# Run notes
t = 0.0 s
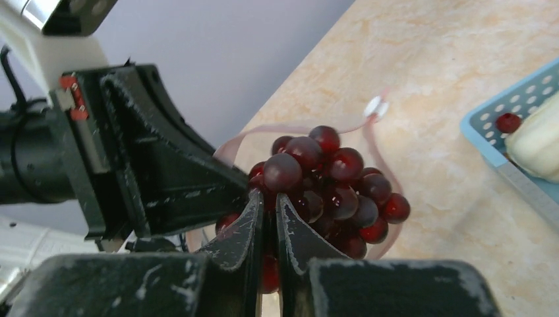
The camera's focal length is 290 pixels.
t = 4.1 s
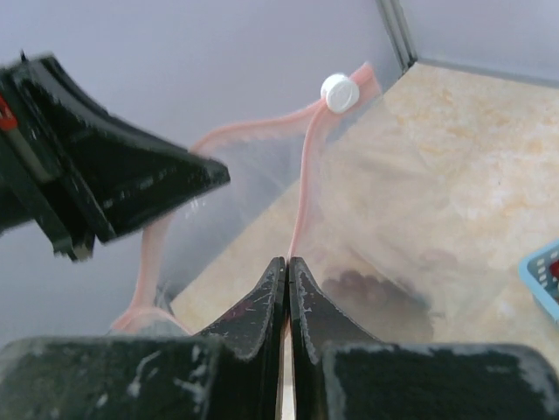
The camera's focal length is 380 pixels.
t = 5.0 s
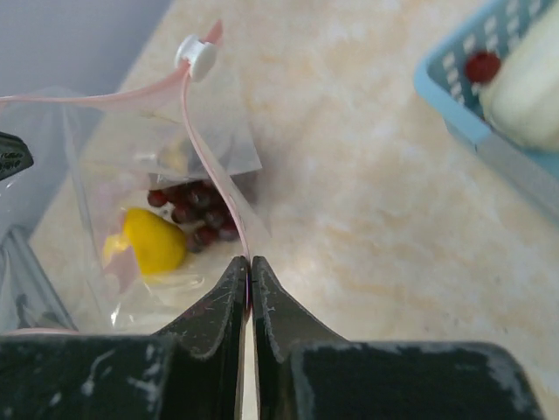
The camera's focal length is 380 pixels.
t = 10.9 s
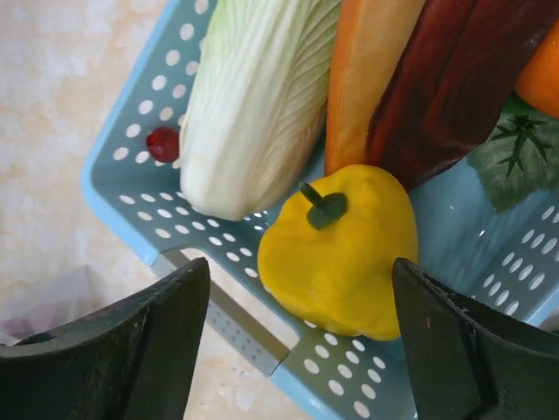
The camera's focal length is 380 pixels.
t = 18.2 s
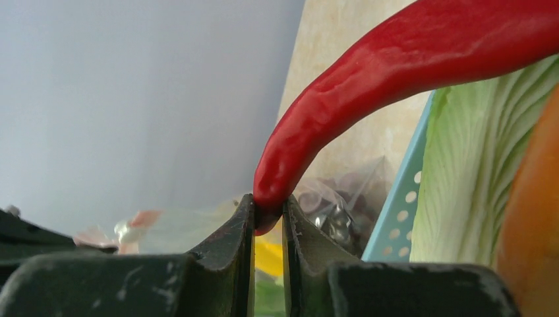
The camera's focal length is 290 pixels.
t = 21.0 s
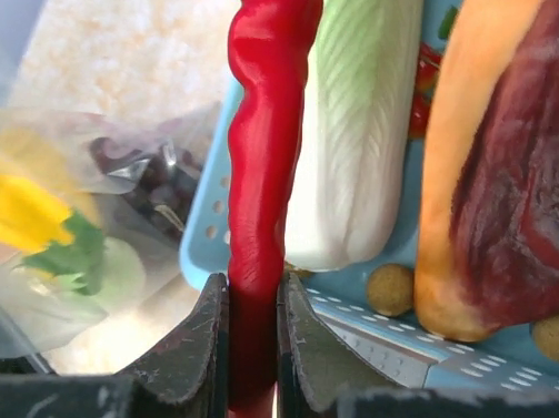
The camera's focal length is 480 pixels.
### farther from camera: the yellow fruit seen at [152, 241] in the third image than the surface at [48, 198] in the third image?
no

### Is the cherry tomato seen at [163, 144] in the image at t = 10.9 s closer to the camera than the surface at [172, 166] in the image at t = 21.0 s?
yes

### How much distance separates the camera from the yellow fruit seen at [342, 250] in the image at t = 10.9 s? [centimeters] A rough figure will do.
16

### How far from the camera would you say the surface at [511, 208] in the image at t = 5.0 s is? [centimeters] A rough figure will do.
26

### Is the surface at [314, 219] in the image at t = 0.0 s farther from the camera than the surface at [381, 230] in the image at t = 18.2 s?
no

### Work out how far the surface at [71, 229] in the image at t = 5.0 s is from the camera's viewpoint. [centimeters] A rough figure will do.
51

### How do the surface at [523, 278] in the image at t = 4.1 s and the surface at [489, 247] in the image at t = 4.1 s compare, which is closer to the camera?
surface at [523, 278] in the image at t = 4.1 s

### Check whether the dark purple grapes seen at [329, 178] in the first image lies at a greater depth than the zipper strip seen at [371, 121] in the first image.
no

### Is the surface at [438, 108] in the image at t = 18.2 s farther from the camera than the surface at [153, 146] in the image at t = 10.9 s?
no

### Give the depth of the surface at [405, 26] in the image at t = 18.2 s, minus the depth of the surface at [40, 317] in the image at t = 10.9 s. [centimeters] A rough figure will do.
-26

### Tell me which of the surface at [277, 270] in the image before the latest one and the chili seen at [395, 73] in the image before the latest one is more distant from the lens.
surface at [277, 270] in the image before the latest one

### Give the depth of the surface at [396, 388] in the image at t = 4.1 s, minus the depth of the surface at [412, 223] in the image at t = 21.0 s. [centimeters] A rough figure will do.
-24

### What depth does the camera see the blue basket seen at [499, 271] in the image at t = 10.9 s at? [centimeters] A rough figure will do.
18

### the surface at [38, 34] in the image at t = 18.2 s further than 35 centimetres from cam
yes

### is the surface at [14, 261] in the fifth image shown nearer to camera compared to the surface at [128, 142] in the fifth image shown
yes

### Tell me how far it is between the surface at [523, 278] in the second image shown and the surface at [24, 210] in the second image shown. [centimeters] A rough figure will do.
41

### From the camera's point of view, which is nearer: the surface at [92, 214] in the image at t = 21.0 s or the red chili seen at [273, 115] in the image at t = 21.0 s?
red chili seen at [273, 115] in the image at t = 21.0 s

